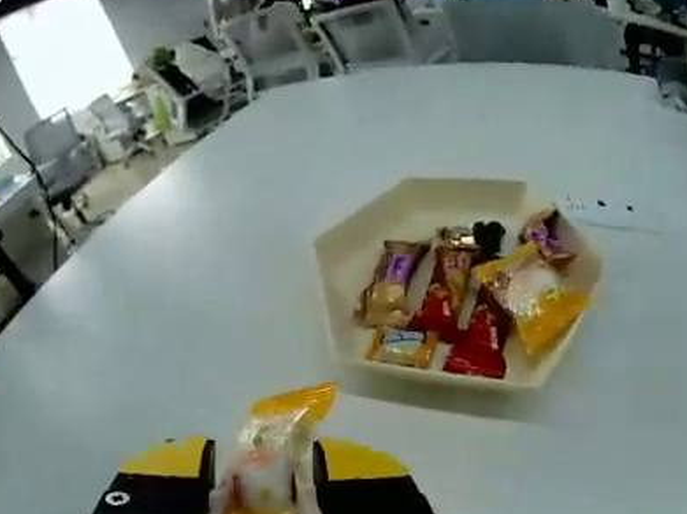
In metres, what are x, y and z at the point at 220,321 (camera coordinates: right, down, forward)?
(-0.101, 0.054, 0.292)

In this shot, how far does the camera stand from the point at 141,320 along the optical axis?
31.4cm

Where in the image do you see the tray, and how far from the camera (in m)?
[397, 213], 0.327 m

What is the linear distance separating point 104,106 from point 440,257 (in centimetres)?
441.1

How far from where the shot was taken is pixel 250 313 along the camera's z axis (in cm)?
29.4

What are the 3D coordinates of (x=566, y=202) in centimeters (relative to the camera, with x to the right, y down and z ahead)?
(22.1, -5.3, 31.4)

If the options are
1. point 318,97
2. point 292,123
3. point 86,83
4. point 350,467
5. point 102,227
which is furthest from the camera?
point 86,83

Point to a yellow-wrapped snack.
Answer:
[273,469]

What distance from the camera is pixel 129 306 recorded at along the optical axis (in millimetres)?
336

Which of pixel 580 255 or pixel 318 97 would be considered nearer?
pixel 580 255

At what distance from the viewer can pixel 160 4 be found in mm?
4489

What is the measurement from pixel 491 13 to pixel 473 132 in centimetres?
57.1

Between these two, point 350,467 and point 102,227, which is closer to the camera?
point 350,467

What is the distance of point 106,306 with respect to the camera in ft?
1.128

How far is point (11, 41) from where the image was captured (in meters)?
2.627

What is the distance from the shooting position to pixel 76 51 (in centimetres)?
350.9

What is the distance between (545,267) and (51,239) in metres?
2.713

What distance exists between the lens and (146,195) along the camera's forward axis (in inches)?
22.25

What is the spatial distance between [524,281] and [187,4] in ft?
22.815
